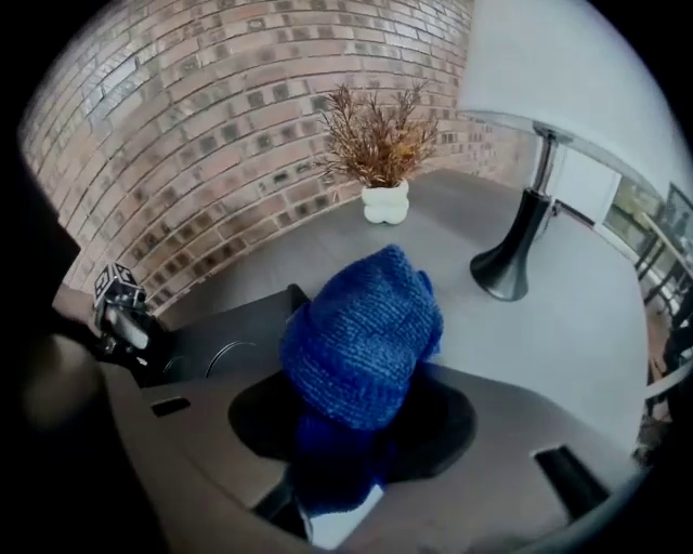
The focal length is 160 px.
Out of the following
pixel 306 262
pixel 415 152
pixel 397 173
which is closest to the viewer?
pixel 415 152

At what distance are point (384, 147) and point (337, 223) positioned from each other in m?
0.21

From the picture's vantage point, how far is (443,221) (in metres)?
0.31

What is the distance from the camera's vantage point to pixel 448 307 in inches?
7.46

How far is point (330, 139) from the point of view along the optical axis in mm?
423

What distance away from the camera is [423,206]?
0.37 m

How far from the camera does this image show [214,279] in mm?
358

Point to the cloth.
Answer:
[364,335]

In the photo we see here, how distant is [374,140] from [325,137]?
0.31 meters

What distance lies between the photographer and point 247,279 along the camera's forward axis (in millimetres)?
323

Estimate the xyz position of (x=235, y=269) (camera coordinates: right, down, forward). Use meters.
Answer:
(-0.279, -0.011, 0.361)

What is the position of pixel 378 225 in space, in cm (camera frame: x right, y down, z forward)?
(6.9, -10.8, 35.0)

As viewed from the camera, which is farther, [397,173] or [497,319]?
[397,173]

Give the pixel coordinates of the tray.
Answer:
[227,340]

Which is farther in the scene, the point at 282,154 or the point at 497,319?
the point at 282,154

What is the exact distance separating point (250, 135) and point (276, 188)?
172 millimetres

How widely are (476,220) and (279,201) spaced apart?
21.49 inches

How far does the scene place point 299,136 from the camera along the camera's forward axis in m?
0.38

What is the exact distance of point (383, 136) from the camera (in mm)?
200
